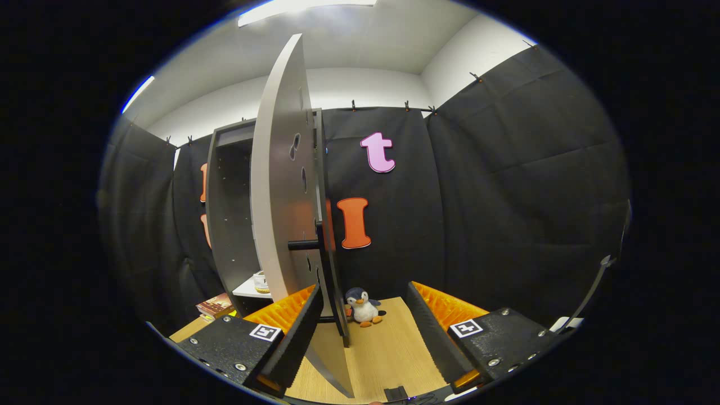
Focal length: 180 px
Q1. Roughly how far is pixel (422, 104) from the small plush penguin at pixel (363, 306) in the actual scene, in mm? Tell me briefly.
A1. About 1569 mm.

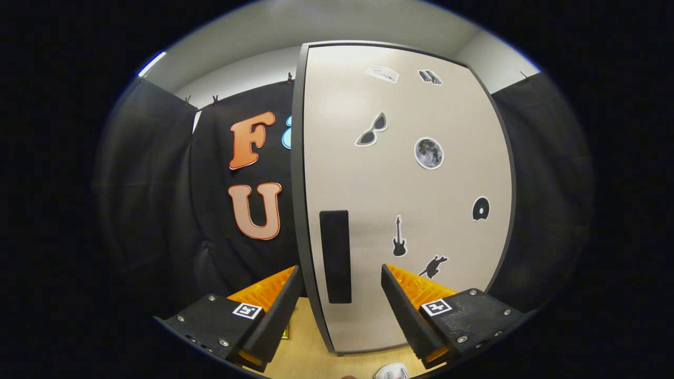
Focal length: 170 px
Q2. Roughly how far is pixel (409, 87) from pixel (426, 118) in the actual scene, in mm? Tell me briefly.
A2. About 62 mm.

